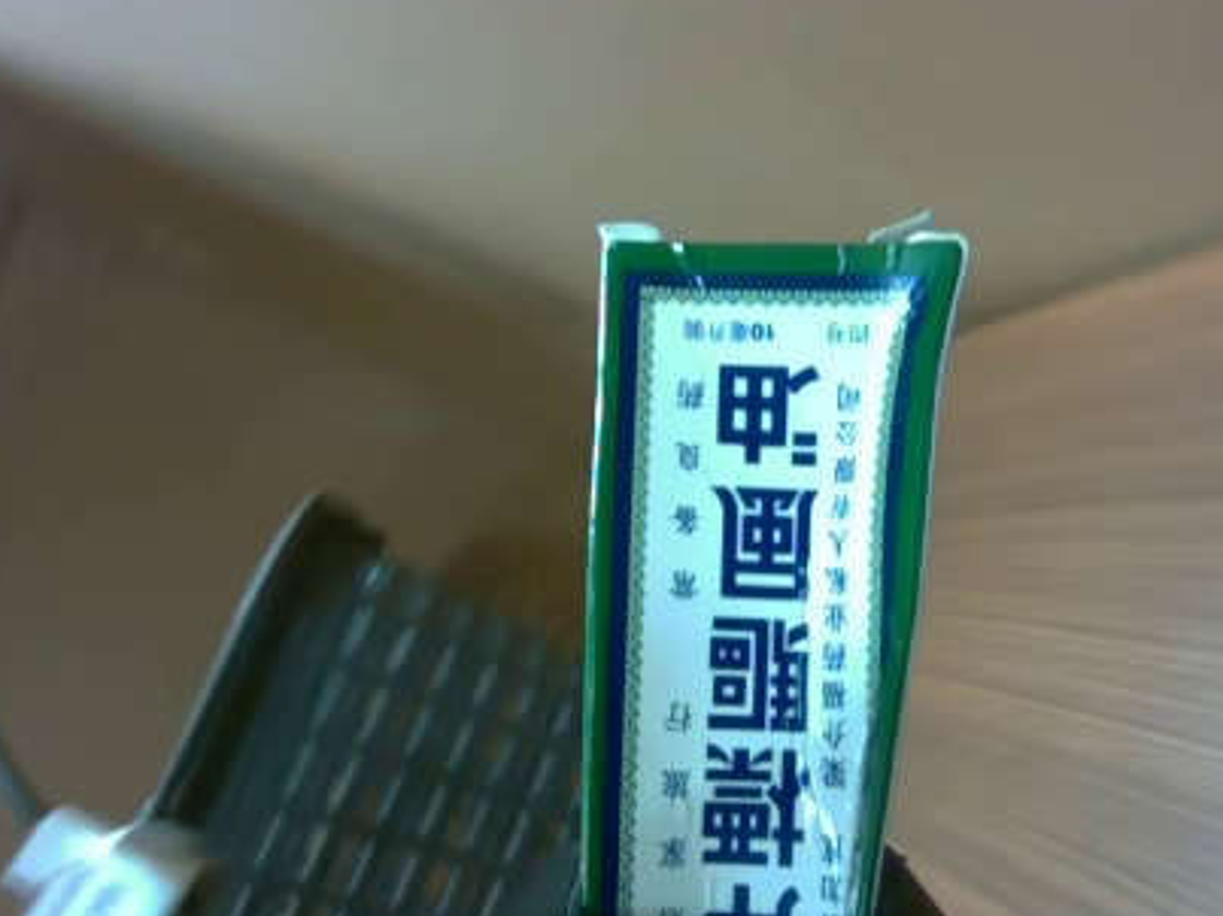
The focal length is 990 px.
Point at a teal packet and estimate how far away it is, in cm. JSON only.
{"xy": [772, 344], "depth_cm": 7.8}
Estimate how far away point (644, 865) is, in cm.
7.8
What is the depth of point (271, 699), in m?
0.459
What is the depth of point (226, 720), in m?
0.449
